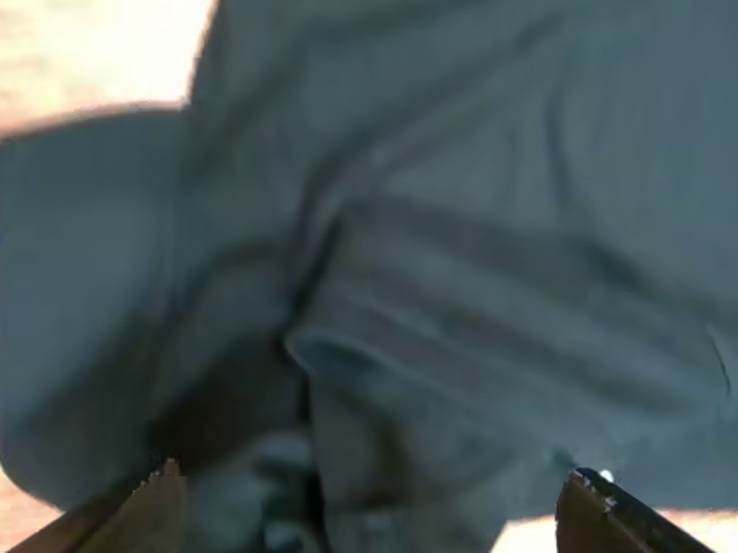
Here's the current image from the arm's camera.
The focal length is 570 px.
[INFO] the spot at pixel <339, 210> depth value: 21.6 centimeters
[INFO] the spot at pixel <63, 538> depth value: 6.5 centimeters
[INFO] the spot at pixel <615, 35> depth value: 23.2 centimeters
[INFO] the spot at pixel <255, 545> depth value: 20.4 centimeters
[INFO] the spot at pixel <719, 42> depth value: 24.0 centimeters
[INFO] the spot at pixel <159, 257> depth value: 20.7 centimeters
